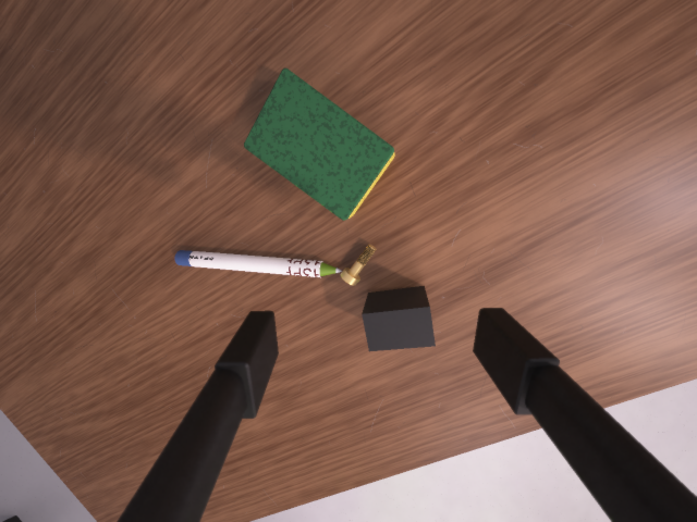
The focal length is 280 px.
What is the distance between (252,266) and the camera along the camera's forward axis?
0.761 ft

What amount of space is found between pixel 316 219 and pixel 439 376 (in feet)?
0.557

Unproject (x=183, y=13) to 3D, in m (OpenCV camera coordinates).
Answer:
(-0.121, -0.182, 0.207)

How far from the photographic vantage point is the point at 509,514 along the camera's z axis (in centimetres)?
106.3

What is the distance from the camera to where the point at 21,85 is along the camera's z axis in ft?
0.798

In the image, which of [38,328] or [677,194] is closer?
[677,194]

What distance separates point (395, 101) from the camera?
19.7cm

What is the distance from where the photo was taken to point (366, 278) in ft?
0.761

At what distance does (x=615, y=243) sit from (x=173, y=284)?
35.9 cm

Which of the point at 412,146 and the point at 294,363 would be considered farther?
the point at 294,363

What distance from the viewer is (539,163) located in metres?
0.191

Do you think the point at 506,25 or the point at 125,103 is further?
the point at 125,103

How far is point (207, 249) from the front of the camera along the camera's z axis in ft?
0.822

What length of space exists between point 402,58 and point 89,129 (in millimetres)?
265

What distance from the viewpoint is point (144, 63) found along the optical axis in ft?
0.724

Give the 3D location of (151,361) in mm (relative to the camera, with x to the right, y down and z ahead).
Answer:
(-205, 105, 293)

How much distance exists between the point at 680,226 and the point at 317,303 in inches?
10.25
